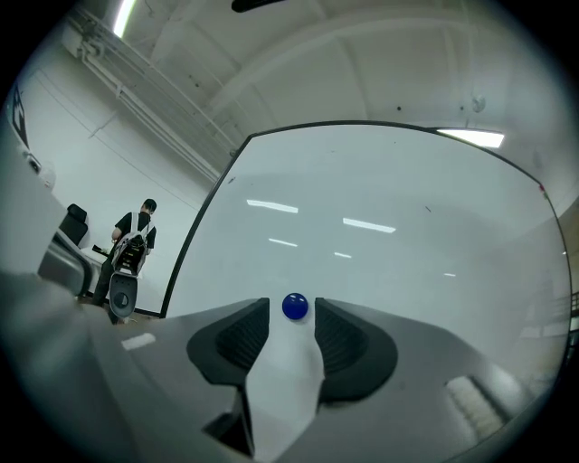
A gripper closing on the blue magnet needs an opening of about 28 millimeters.
